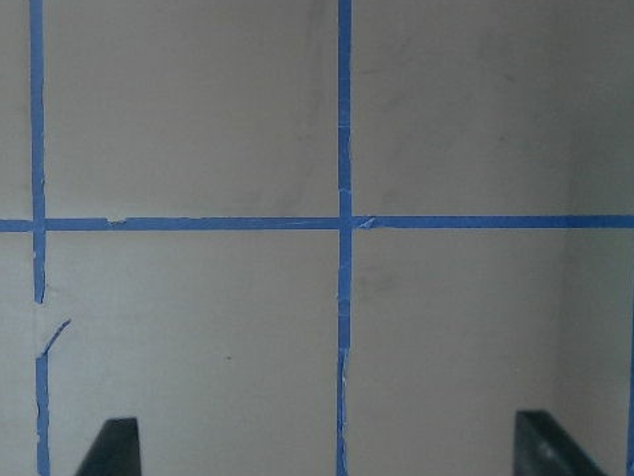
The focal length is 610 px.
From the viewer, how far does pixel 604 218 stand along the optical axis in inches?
20.01

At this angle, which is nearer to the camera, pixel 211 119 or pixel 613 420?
pixel 211 119

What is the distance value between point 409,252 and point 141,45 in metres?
0.271

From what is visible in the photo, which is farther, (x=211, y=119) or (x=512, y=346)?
(x=512, y=346)

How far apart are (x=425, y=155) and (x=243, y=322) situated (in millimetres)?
200

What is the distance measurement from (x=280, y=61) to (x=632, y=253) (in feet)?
1.063

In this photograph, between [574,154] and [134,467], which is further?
[574,154]

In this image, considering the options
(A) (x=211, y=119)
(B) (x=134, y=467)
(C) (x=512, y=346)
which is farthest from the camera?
(C) (x=512, y=346)

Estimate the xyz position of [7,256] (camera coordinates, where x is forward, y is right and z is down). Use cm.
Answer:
(48.6, -25.1, 1.5)

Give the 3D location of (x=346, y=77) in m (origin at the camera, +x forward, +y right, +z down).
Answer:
(0.484, 0.024, -0.128)

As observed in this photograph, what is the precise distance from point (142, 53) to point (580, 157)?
360mm

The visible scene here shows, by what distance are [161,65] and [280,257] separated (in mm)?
181

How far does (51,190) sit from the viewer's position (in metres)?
0.481

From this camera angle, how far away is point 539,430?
140 mm

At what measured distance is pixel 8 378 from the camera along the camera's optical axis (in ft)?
1.634

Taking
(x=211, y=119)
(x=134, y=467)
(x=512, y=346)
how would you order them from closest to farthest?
(x=134, y=467), (x=211, y=119), (x=512, y=346)

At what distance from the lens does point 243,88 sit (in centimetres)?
48.0

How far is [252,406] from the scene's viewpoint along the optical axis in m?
0.512

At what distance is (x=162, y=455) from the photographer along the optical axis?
513mm

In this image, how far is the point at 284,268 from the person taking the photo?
0.499 metres

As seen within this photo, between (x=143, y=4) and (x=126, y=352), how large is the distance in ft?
0.920

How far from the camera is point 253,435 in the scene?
20.26 inches

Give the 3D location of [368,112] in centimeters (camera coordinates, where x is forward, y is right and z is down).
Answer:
(48.8, 4.1, -10.1)
